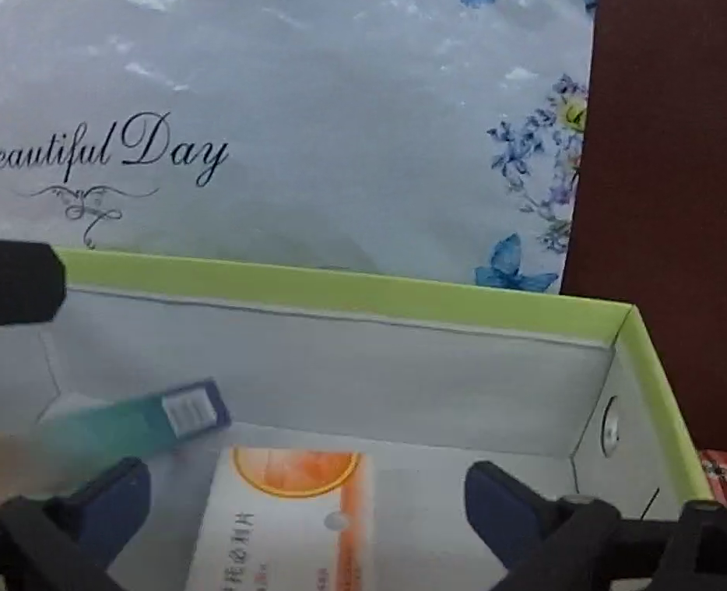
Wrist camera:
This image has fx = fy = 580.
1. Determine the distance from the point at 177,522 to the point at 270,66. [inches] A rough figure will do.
8 in
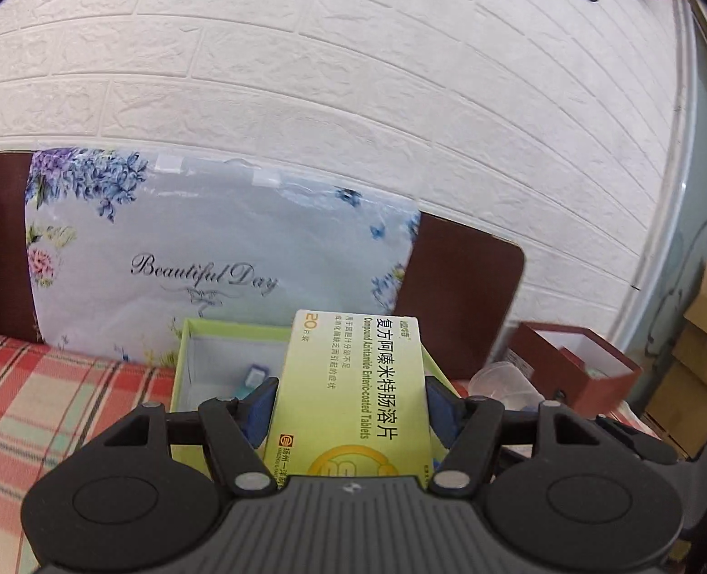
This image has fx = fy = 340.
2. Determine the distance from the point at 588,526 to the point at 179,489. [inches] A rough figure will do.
3 in
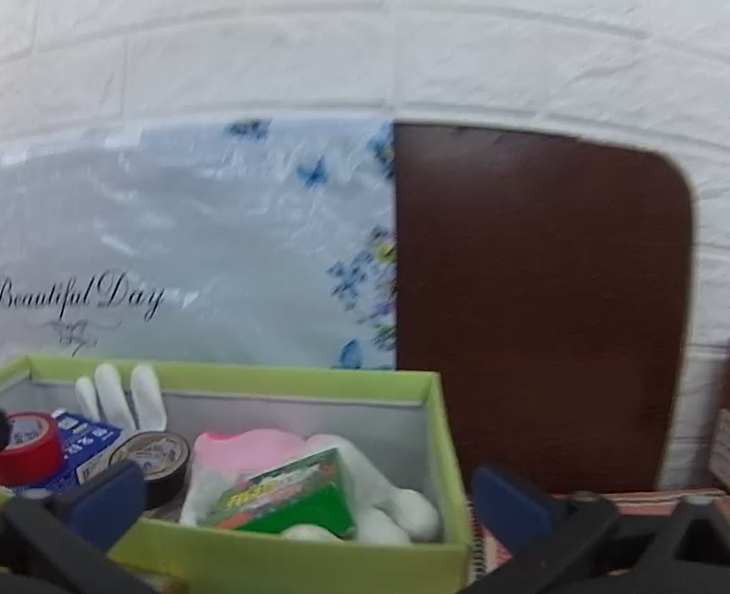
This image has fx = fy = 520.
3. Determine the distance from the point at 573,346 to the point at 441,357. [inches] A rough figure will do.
4 in
